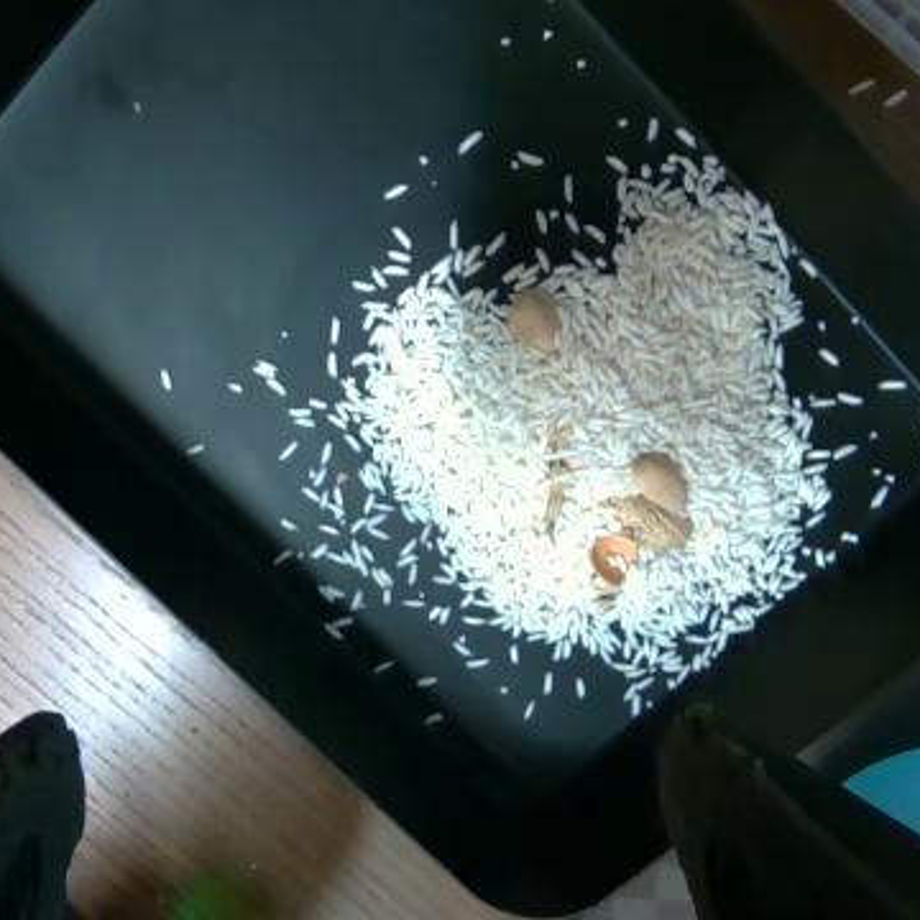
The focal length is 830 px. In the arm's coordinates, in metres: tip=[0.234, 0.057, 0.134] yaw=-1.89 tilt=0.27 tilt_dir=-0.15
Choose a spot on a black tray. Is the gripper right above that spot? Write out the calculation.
Black tray: at (98, 241)
Where the gripper would land: (384, 487)
Offset right in the image ≈ -0.080 m
Offset up in the image ≈ 0.066 m
Image right, in the arm's axes = (cos(yaw), sin(yaw)) = (cos(-1.89), sin(-1.89)) = (-0.314, -0.949)
Image up, in the arm's axes = (-sin(yaw), cos(yaw)) = (0.949, -0.314)
Move = offset right · image right + offset up · image up = -0.080 · (-0.314, -0.949) + 0.066 · (0.949, -0.314) = (0.088, 0.055) m
Target = tip + move = (0.234, 0.057) + (0.088, 0.055) = (0.322, 0.112) m
Distance to move = √(0.088² + 0.055²) = 0.104 m
Lined up (within 0.02 m)? 0.104 ≥ 0.02, so no
